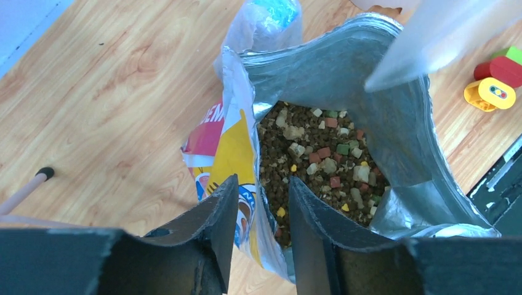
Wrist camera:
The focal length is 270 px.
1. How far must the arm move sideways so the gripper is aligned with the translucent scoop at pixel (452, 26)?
Should be 0.070 meters to the right.
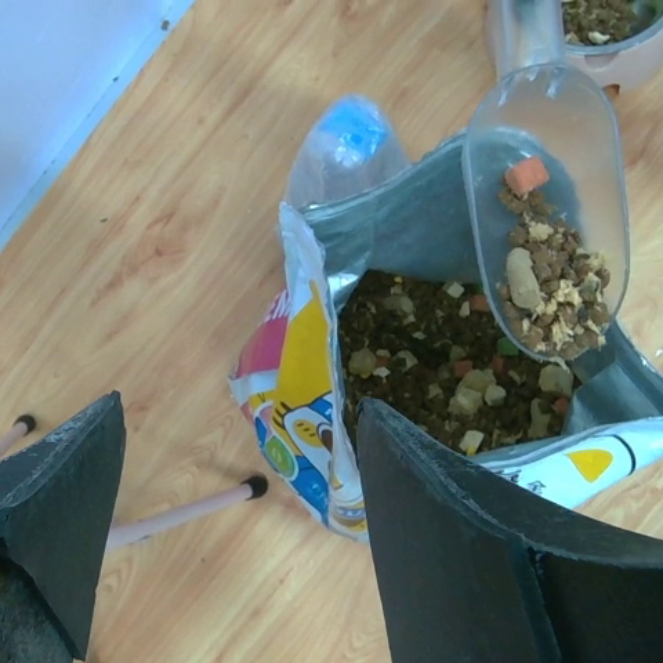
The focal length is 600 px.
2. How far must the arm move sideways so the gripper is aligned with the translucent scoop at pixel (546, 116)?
Should be 0.126 meters to the right.
